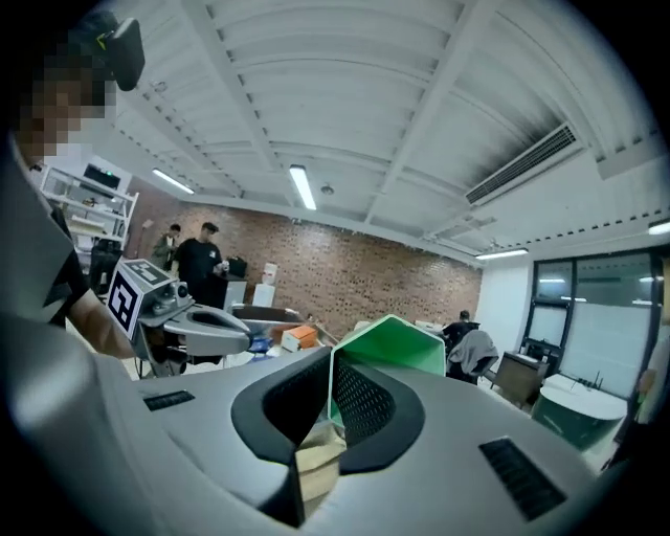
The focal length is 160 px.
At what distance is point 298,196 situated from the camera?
4.195 metres

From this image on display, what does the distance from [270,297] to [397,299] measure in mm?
3545

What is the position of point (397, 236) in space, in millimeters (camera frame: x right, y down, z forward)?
(2047, -951, 4297)

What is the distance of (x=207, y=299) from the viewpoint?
202.9 centimetres

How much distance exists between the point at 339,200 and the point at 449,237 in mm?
3147

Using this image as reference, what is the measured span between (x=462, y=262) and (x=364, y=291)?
3.546 meters

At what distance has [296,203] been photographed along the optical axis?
4.455 meters

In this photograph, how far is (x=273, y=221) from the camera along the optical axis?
454.2 cm

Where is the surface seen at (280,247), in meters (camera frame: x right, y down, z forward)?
(-1.346, -0.616, 4.444)

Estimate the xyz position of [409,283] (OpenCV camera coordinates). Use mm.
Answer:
(2438, 421, 4299)

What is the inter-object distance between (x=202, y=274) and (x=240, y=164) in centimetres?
278.1

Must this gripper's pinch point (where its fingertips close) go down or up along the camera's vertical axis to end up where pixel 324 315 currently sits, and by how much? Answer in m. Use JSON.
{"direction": "down", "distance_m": 1.229}

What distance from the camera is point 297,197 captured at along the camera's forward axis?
425.1 cm

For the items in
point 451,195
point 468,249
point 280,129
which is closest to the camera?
point 280,129

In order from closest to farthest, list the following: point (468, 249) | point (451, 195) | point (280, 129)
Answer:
point (280, 129) < point (451, 195) < point (468, 249)

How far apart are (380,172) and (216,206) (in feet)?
17.635

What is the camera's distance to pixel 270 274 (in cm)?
416.1

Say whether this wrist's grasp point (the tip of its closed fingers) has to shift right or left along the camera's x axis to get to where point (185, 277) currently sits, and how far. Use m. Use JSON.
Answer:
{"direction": "left", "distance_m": 2.252}

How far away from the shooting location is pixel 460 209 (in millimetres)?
2644

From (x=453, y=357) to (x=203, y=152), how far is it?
6460 mm

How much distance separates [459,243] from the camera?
3.918 m

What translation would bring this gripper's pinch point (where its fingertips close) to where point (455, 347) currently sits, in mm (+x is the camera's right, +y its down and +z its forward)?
(2101, 1215, 1875)

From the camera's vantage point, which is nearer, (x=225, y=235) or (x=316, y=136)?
(x=316, y=136)

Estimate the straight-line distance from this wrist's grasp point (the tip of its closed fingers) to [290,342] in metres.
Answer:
0.689

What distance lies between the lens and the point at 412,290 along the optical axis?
428.2cm

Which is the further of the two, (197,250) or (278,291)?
(278,291)

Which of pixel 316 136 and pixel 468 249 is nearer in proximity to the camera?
pixel 316 136
